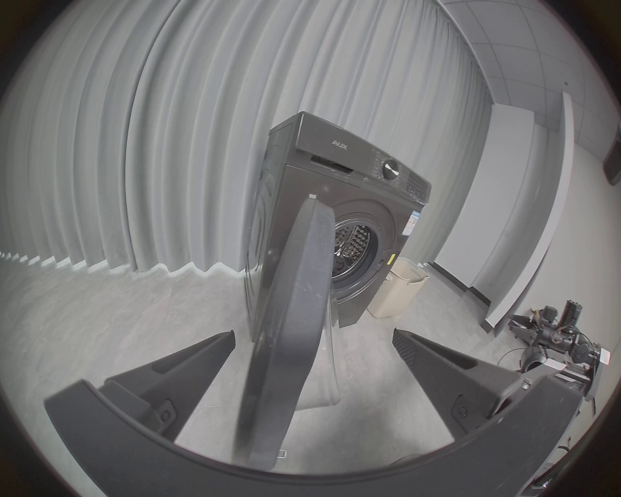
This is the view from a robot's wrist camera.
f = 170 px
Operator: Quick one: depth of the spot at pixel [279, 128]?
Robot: 43.9 cm
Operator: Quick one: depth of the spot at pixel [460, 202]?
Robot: 179.6 cm
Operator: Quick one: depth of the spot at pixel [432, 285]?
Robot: 172.8 cm
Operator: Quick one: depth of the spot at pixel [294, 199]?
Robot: 39.6 cm
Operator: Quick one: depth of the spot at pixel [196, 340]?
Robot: 57.6 cm
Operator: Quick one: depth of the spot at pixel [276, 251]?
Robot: 45.5 cm
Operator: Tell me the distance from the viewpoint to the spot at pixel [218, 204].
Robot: 80.1 cm
